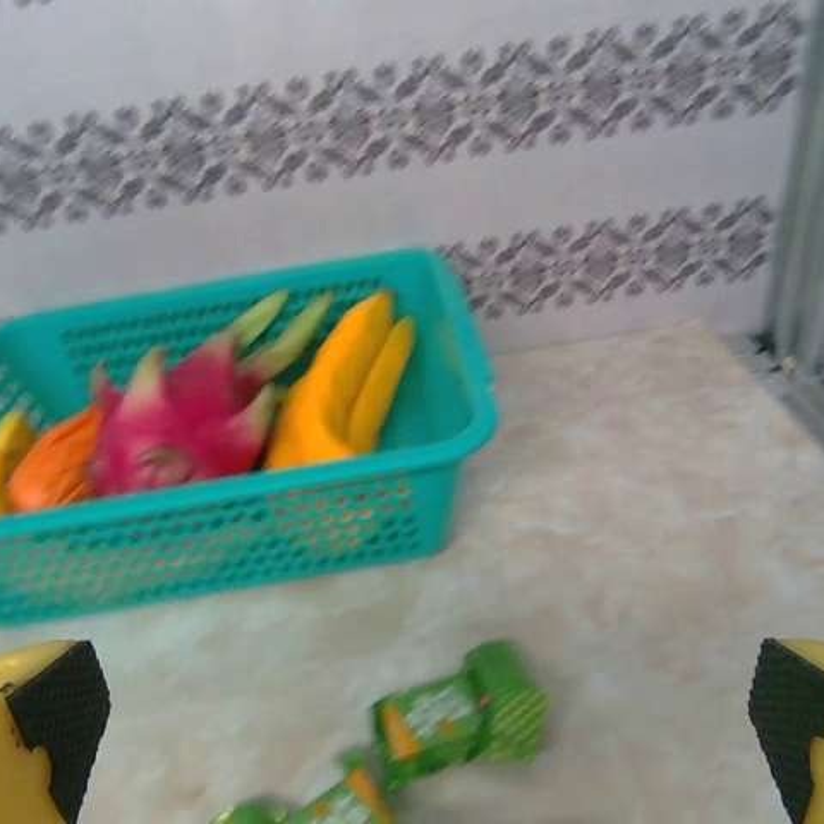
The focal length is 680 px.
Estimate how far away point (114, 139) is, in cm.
46.2
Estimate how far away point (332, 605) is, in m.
0.383
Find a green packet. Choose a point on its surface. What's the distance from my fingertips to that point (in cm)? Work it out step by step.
Where the fingertips would meet: at (430, 674), depth ≈ 9.3 cm
Green packet: at (484, 713), depth ≈ 29.7 cm
Ahead = object depth - fingertip depth = 29.7 - 9.3 = 20.4 cm
Right of the fingertips ≈ 2.5 cm
Down from the fingertips ≈ 9.4 cm
Distance = √(ahead² + right² + down²) = √(20.4² + 2.5² + 9.4²) = 22.6 cm
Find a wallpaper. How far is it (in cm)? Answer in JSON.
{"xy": [584, 150], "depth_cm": 49.6}
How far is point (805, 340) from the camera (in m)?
0.554
